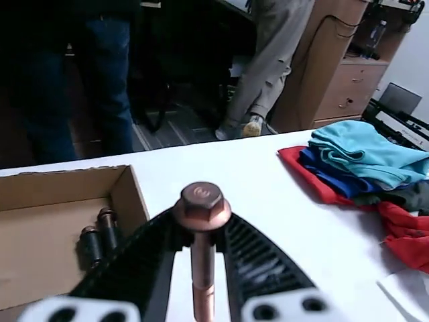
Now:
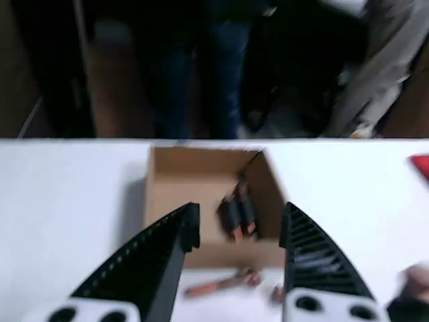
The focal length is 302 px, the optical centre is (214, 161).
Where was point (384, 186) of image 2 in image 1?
[256, 184]
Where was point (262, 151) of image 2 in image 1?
[130, 165]
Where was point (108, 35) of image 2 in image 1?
out of view
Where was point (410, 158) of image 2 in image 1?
[279, 153]
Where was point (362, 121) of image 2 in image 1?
[251, 114]
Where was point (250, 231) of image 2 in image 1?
hidden
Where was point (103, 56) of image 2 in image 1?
out of view
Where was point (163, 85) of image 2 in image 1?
[29, 95]
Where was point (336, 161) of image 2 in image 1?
[213, 164]
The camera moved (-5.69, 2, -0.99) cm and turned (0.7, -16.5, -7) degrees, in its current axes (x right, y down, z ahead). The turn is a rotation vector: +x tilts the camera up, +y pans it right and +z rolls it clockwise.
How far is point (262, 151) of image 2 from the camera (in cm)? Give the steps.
In image 1: (130, 165)
Lens distortion: small
With the camera's turn undone = (130, 165) rotated by (-0.7, 16.5, 7) degrees = (219, 164)
Shift in x = 219 - 262 = -43 px
Pixels from centre = 219 - 214 = 5 px
Depth = (focal length * move right - pixels from centre * move ahead) / shift = (302 * (-5.69) - 5 * (-0.99)) / (-43) = (-1718.38 - (-4.95)) / (-43) = -1713.43 / (-43) = 39.8 cm
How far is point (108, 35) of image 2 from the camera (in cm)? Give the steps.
In image 1: out of view, so can't triangulate
Depth by eye ~ 93.2 cm
